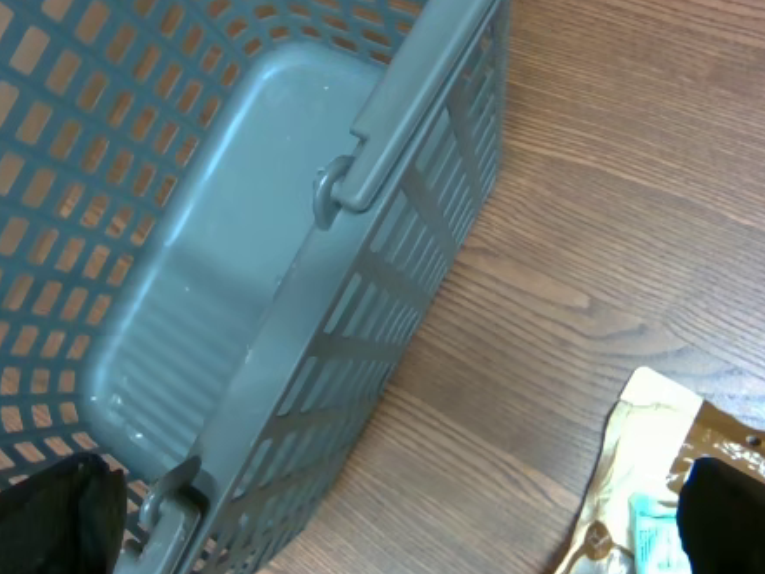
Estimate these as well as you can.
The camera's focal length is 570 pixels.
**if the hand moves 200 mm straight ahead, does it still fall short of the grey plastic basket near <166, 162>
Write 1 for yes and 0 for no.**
1

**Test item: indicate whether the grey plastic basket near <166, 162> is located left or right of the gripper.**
Left.

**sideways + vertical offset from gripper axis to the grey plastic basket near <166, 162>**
171 mm left, 33 mm down.

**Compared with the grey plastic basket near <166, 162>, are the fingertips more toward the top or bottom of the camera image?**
Bottom.

